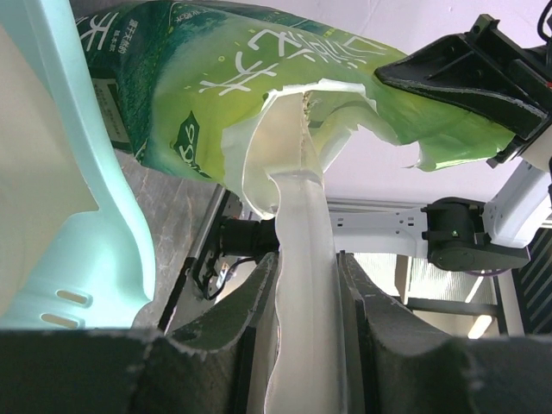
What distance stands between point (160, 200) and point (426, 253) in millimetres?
368

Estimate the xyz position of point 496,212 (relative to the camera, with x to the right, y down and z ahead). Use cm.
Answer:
(29.3, 0.8, 46.6)

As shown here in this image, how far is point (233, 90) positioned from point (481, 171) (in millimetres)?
798

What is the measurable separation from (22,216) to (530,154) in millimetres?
373

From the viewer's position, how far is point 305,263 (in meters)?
0.128

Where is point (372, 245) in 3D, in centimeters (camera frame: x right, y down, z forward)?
(14.6, 5.8, 55.1)

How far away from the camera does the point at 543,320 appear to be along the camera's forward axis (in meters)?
3.265

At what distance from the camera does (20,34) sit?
0.553ft

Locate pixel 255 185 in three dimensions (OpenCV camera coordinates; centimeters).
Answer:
(-0.9, -1.0, 17.8)

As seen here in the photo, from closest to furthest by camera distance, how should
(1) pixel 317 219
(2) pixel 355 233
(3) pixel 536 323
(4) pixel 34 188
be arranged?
(1) pixel 317 219
(4) pixel 34 188
(2) pixel 355 233
(3) pixel 536 323

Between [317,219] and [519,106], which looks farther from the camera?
[519,106]

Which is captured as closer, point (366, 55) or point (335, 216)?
point (366, 55)

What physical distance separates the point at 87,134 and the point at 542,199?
46.7 centimetres

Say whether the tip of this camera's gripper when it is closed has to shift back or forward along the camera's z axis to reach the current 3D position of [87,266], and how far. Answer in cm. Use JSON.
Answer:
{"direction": "forward", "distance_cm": 7.0}

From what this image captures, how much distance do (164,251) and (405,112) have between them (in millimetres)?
358

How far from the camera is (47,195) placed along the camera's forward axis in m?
0.233

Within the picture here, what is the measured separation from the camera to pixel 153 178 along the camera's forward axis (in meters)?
0.457

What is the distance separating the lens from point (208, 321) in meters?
0.078

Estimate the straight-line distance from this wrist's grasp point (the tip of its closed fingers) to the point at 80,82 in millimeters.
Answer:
118

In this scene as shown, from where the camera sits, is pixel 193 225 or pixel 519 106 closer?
pixel 519 106

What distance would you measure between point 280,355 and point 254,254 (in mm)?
512

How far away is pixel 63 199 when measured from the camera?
22.5cm

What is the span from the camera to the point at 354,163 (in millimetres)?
881

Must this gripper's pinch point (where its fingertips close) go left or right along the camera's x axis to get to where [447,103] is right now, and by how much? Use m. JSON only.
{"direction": "right", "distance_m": 0.113}

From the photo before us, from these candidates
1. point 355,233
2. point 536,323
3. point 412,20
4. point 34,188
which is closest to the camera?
point 34,188

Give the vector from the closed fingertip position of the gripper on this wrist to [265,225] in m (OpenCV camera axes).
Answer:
(-0.030, 0.011, 0.464)

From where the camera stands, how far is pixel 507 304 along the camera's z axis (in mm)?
3723
